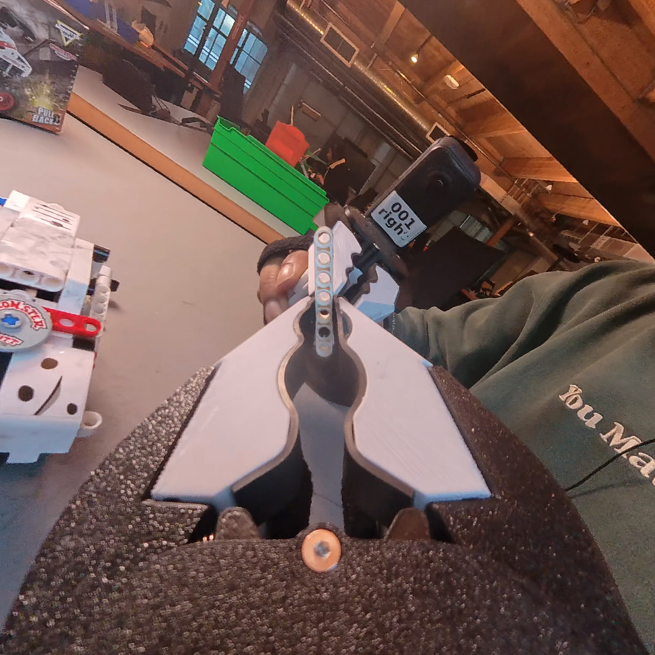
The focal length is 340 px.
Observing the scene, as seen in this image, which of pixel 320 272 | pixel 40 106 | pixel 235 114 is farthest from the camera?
pixel 235 114

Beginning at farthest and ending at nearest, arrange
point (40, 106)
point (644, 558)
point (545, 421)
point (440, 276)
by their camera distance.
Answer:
1. point (440, 276)
2. point (40, 106)
3. point (545, 421)
4. point (644, 558)

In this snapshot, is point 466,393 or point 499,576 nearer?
point 499,576

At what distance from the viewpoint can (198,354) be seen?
0.981 feet

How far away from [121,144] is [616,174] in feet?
16.159

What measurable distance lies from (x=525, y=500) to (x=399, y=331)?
410mm

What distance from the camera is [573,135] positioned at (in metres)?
3.657

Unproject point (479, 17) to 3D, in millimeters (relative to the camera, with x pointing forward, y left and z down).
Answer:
(3259, -1429, -2914)

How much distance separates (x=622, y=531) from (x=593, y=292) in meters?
0.233

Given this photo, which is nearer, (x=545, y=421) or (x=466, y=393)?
(x=466, y=393)

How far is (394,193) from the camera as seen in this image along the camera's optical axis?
0.873 ft

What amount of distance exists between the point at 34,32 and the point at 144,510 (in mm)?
600

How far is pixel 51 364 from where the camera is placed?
0.127 m

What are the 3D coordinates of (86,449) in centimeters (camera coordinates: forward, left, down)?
(18.3, 13.1, 6.6)

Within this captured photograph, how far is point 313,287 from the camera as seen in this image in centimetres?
14.9

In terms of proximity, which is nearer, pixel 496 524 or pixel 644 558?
pixel 496 524

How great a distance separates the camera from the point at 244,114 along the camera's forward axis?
5.015 metres

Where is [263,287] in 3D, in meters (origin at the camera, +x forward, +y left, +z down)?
(0.248, 0.047, -0.029)

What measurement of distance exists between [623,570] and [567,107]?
468.8cm

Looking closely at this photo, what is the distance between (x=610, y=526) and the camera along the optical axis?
0.640 ft

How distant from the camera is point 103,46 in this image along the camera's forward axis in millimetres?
2670

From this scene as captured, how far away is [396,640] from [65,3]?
3.444 m

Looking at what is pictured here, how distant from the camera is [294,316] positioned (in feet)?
0.395
